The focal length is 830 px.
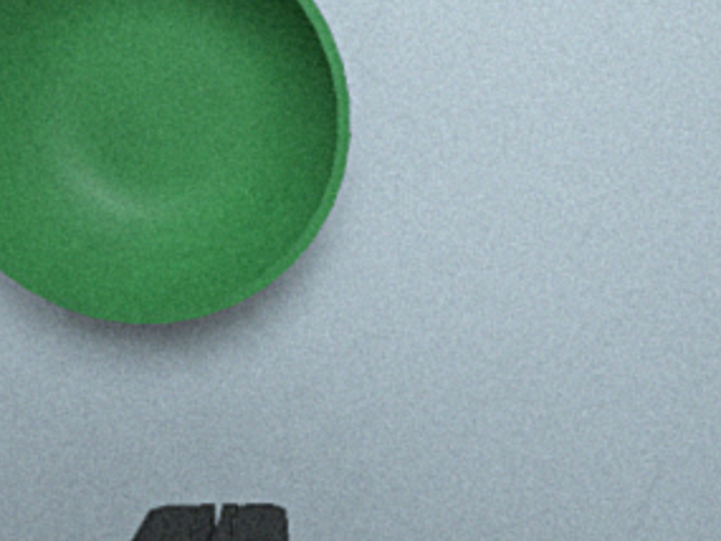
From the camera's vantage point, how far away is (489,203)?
0.227 m

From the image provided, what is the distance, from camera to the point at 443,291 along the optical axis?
236mm

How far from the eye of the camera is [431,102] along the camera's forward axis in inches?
8.56

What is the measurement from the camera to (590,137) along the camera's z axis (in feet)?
0.725

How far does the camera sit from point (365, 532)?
0.262 metres

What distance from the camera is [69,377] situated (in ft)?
0.802

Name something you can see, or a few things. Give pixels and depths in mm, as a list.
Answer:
- bowl (132,109): 214 mm

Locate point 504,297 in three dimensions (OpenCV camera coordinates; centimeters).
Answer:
(4.1, 0.7, 23.7)

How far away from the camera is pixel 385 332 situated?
240mm

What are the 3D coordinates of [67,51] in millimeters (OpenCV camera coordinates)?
(-76, -56, 208)

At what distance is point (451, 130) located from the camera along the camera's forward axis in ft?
0.722
